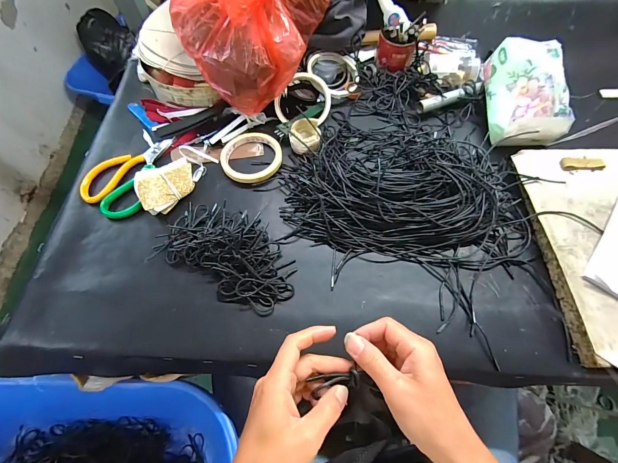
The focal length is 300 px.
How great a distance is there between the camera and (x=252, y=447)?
21.7 cm

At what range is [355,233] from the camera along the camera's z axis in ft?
1.333

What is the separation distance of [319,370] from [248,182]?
0.292m

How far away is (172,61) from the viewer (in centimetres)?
47.4

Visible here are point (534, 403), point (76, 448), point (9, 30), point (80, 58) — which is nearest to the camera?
point (76, 448)

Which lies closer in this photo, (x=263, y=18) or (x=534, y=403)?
(x=263, y=18)

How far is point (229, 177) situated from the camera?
1.514ft

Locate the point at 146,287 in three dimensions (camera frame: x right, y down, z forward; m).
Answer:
(-0.214, 0.073, 0.399)

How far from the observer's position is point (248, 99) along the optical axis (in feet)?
1.533

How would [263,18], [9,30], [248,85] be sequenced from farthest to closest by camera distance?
[9,30] → [248,85] → [263,18]

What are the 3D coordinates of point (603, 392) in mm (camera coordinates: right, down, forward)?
(879, 480, 904)

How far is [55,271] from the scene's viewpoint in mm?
401

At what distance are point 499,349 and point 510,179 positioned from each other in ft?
0.817

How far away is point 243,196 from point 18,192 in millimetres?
1258

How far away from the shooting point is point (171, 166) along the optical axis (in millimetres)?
451

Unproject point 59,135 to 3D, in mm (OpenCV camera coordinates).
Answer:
(-1105, -425, 1342)

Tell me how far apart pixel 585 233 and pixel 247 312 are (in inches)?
17.48

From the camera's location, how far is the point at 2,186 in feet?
3.677

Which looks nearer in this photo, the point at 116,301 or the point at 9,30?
the point at 116,301

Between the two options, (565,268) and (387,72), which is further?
(387,72)

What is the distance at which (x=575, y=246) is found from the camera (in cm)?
38.4

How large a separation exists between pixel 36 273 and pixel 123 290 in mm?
122

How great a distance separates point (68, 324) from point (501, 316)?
21.22 inches
